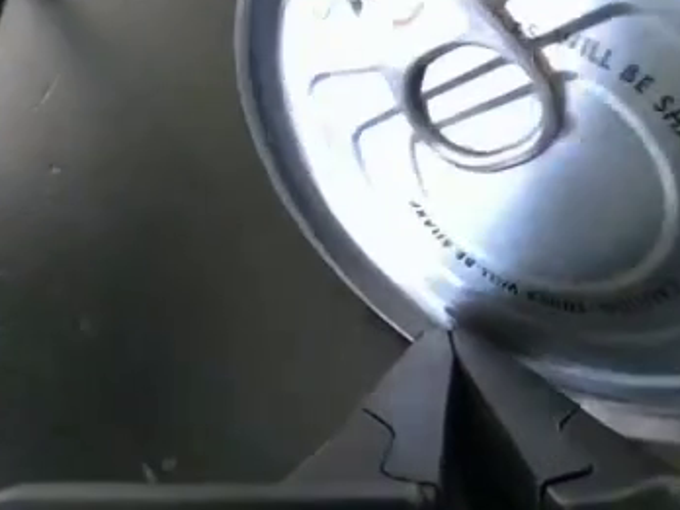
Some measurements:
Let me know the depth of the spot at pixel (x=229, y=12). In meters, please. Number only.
0.150
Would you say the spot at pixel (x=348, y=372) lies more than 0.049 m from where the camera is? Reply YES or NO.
YES.
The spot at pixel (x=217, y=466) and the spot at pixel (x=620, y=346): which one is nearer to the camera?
spot at pixel (x=620, y=346)
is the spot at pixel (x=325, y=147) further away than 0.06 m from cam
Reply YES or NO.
YES.
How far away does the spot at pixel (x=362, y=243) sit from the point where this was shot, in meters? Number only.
0.114
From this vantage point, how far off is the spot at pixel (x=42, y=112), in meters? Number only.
0.150
